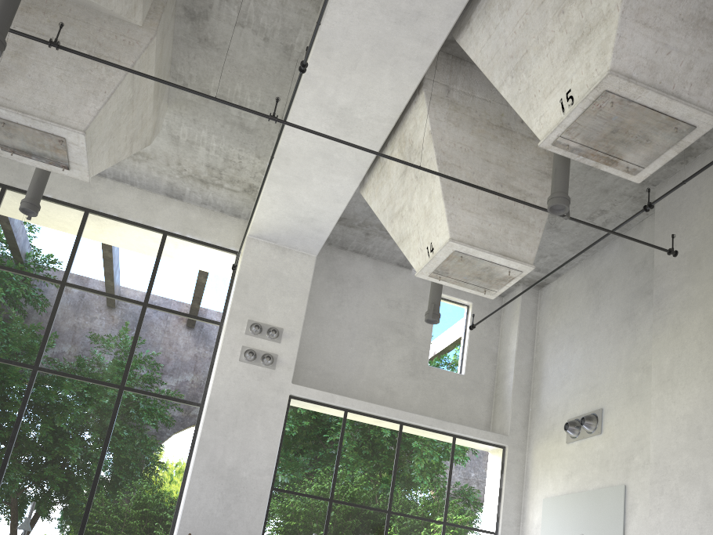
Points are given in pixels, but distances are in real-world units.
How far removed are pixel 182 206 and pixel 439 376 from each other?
6.34 metres

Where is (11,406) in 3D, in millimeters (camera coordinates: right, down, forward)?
(-11229, 4519, 22142)

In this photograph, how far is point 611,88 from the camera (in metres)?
6.19

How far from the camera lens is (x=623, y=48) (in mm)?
6068

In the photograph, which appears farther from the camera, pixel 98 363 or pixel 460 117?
pixel 98 363

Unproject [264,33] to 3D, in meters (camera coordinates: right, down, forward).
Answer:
(-1.25, -3.16, 10.03)

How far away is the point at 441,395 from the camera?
14.4 meters

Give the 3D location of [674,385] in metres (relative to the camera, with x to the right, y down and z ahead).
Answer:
(4.47, 1.65, 9.47)

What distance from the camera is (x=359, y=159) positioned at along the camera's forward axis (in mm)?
10888

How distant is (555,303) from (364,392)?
4.41 meters

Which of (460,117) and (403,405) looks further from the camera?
(403,405)

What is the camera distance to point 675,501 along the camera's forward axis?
28.5 ft

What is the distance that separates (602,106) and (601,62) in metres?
0.38

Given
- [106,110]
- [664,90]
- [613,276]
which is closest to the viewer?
[664,90]

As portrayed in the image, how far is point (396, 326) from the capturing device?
14.7 m

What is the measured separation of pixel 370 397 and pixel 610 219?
566cm

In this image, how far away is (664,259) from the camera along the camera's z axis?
34.9 feet

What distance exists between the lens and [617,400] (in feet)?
37.1

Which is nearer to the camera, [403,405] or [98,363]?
[403,405]

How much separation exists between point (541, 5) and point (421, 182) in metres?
2.90

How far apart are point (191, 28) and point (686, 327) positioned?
26.5ft

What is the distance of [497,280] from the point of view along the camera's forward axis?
924cm

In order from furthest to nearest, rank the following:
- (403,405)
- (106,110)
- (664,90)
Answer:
(403,405), (106,110), (664,90)
